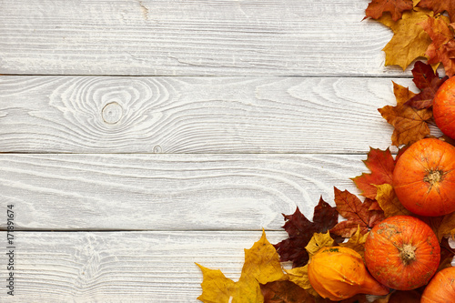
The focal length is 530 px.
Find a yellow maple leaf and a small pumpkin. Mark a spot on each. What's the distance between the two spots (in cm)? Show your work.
Yellow maple leaf: pixel (248, 278), depth ≈ 87.0 cm
Small pumpkin: pixel (341, 274), depth ≈ 80.2 cm
Gap in the image plane ≈ 13.8 cm
Depth gap = 87.0 − 80.2 = 6.8 cm
Straight-line distance = √(gap in the image plane² + depth gap²) = √(13.8² + 6.8²) = 15.4 cm
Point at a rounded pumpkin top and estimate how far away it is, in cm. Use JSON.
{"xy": [402, 252], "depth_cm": 79.1}
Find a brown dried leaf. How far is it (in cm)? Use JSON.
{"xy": [406, 118], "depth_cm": 88.4}
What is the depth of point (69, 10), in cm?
90.9
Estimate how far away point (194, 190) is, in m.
0.896
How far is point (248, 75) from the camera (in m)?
0.908
